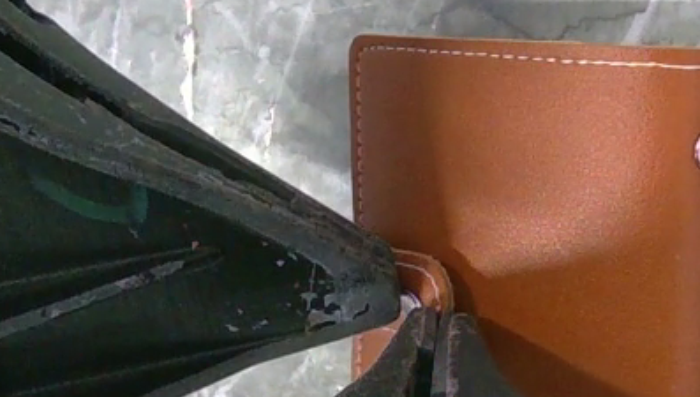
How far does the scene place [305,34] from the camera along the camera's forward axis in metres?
0.193

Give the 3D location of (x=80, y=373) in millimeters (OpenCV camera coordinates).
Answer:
(-45, 30, 136)

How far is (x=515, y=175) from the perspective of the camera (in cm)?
13.5

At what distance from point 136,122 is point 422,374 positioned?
61mm

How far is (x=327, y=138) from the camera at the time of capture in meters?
0.193

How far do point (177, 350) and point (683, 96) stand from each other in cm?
9.5

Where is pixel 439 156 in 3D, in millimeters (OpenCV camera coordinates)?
(18, -8, 148)

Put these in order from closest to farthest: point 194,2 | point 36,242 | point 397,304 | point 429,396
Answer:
point 429,396 → point 36,242 → point 397,304 → point 194,2

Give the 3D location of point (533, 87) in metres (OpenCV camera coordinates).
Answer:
(0.032, -0.019, 0.129)

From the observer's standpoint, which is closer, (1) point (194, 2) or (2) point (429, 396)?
(2) point (429, 396)

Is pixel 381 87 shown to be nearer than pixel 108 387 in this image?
No

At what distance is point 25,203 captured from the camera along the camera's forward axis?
12.2 centimetres

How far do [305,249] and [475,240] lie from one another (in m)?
0.033

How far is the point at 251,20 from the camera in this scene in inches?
8.15

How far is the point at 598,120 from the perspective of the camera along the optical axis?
12.2 cm

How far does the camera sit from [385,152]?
159mm

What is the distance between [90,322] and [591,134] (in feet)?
0.289

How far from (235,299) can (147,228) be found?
0.064ft

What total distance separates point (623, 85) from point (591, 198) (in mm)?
20

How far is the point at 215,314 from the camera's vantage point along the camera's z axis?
5.39 inches

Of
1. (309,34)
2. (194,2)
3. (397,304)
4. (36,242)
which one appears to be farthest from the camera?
(194,2)

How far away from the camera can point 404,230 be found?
159mm

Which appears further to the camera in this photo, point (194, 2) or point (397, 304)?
point (194, 2)
